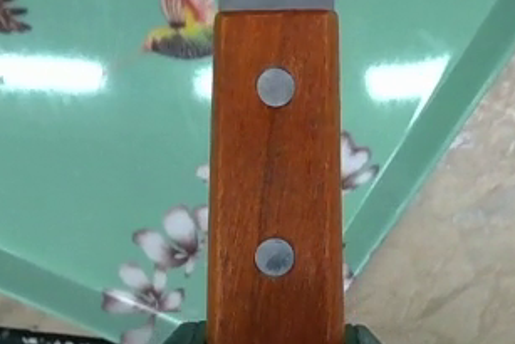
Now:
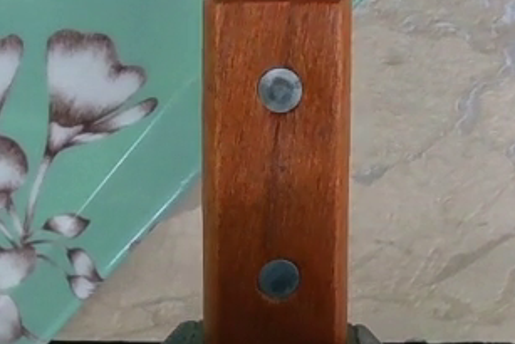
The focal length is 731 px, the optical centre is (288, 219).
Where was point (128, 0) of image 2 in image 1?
[195, 134]
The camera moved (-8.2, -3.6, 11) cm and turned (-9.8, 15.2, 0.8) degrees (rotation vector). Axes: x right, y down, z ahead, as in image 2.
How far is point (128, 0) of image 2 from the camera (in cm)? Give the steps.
In image 1: (195, 134)
Lens distortion: small
Corrected for the turn = (195, 134) rotated by (9.8, -15.2, -0.8) degrees = (-25, -6)
Disparity in x = -25 - 128 = -153 px
Pixels from centre = -25 - 288 = -313 px
Depth = (focal length × move right - pixels from centre × move ahead) / disparity = (731 × (-8.2) - (-313) × 11) / (-153) = (-5994.2 - (-3443)) / (-153) = -2551.2 / (-153) = 16.7 cm
